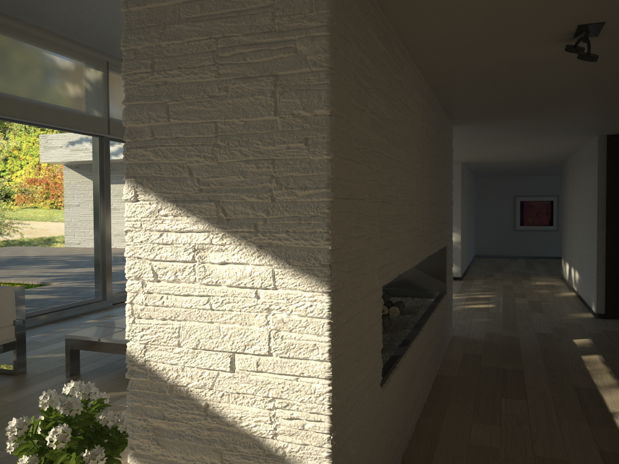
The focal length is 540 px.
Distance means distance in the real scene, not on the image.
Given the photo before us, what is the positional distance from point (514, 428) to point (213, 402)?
196 cm

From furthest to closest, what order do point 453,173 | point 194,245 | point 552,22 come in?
point 453,173
point 552,22
point 194,245

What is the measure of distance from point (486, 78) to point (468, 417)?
1968 millimetres

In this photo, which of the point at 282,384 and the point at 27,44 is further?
the point at 27,44

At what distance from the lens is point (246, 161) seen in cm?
157

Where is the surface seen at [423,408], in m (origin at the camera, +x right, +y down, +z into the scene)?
(0.68, 1.09, 3.18)

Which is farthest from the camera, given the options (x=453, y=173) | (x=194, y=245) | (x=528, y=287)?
(x=453, y=173)

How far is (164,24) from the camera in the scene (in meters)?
1.65

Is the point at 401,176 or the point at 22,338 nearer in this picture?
the point at 401,176

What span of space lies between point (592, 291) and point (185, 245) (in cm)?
564

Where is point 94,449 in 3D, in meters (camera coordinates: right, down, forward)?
(-0.72, 0.75, 1.79)

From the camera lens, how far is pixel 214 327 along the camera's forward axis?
161 cm

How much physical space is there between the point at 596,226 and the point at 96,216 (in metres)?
5.64

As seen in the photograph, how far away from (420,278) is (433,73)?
205 centimetres

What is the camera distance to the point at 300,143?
1.49m

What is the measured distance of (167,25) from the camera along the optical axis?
1.64 metres

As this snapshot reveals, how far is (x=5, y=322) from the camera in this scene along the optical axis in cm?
376

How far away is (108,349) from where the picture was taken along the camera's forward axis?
12.1ft

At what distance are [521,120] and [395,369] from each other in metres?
3.14

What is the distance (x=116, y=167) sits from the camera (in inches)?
268

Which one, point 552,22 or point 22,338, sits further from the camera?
point 22,338

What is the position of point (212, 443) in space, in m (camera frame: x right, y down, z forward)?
(-0.29, 0.66, 1.63)

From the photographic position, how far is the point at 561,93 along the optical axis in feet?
11.8
